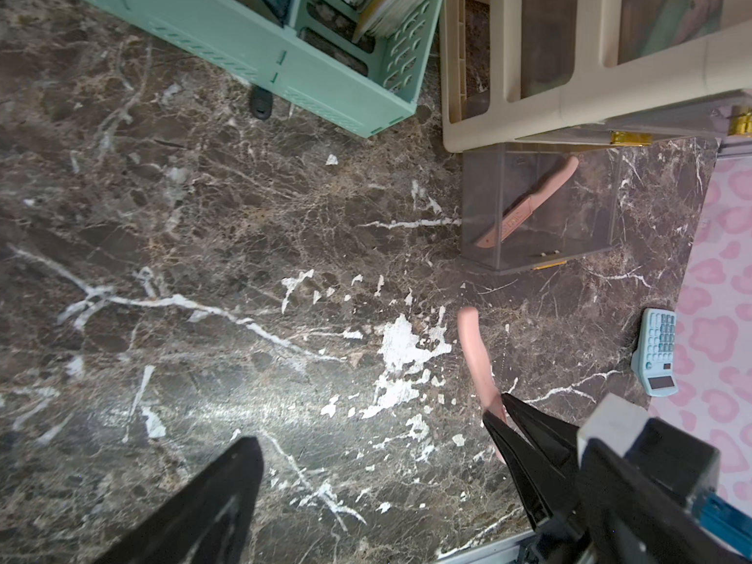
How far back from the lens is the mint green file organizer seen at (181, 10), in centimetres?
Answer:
approx. 17.5 cm
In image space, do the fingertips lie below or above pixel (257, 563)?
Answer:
above
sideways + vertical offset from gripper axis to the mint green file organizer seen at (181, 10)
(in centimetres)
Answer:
12.7 cm left, 12.6 cm up
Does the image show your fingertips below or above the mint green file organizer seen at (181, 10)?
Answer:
below
